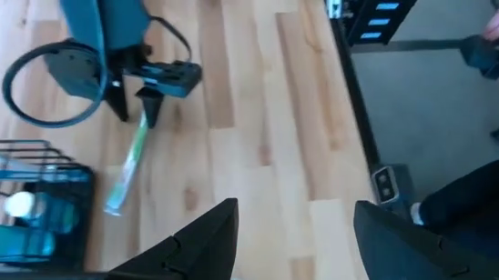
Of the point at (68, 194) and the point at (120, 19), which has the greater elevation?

It's the point at (120, 19).

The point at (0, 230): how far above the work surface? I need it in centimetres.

It's 7.3 centimeters up.

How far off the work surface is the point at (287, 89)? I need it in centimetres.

Its height is 0.0 centimeters.

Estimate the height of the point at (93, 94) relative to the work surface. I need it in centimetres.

Its height is 10.7 centimeters.

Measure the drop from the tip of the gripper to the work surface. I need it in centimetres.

I'd estimate 27.6 centimeters.

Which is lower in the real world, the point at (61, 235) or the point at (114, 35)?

The point at (61, 235) is lower.

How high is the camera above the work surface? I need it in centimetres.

It's 38.4 centimeters up.

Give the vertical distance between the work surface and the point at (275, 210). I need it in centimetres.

Its height is 0.0 centimeters.

